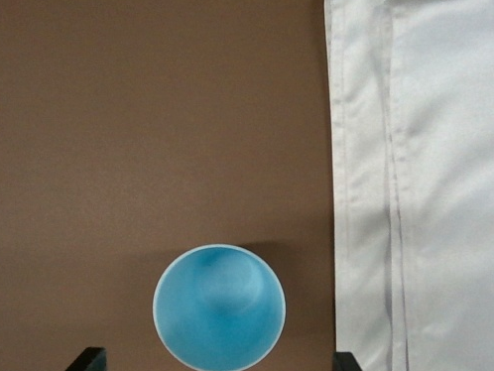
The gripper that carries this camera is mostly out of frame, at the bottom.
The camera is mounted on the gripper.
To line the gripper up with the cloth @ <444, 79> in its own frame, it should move 162 millimeters to the right and 160 millimeters up.
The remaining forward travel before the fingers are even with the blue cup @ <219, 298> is 139 millimeters.
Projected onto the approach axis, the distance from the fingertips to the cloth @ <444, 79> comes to 140 millimeters.
